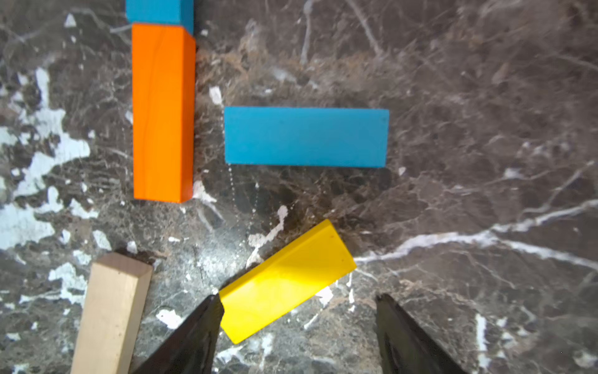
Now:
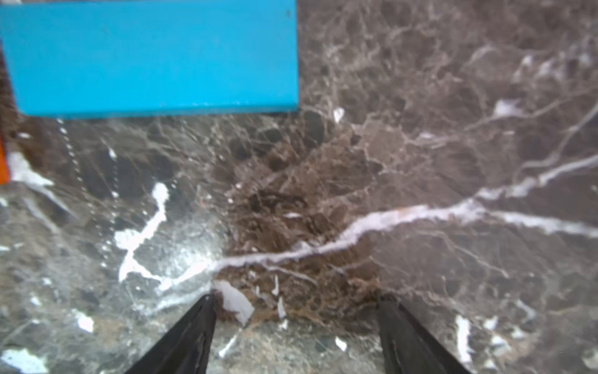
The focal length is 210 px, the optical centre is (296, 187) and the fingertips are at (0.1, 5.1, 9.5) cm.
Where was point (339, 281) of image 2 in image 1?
[393, 281]
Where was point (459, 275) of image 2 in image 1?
[479, 283]
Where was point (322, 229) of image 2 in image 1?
[384, 243]
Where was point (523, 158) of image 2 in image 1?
[524, 205]
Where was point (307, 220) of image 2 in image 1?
[375, 236]
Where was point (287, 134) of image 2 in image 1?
[368, 181]
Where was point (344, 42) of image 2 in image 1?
[409, 128]
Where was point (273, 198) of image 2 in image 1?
[354, 220]
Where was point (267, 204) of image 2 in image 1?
[350, 224]
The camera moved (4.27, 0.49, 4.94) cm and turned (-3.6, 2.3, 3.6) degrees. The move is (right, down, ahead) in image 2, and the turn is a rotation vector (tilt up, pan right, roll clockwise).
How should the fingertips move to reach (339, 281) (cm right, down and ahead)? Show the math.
Same point in image 1: (393, 281)
Lens distortion: small
Corrected for the turn = (393, 281) rotated by (3.6, -2.3, -3.6) degrees = (386, 258)
Parallax in x = 386 - 339 = 47 px
Pixels from centre = 386 - 296 = 90 px
Depth = (focal length × move right - pixels from centre × move ahead) / parallax = (210 × 4.27 - 90 × 4.94) / 47 = (896.7 - 444.6) / 47 = 452.1 / 47 = 9.6 cm
Right of the camera ≈ 1.9 cm
Down from the camera ≈ 4.0 cm
From the fingertips = (right, down, depth) - fingertips = (1.9, 4.0, 9.6) - (0.1, 5.1, 9.5) = (1.8, -1.1, 0.1) cm
Would the fingertips close on that exact spot? maybe
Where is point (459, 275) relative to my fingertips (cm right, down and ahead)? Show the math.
Same point in image 1: (479, 283)
Lens distortion: small, but non-square pixels can throw off triangulation
Estimated depth ≈ 9.7 cm
Right of the camera ≈ 7.6 cm
Down from the camera ≈ 3.8 cm
From the fingertips = (right, down, depth) - fingertips = (7.6, 3.8, 9.7) - (0.1, 5.1, 9.5) = (7.5, -1.3, 0.2) cm
Would the fingertips close on that exact spot? no
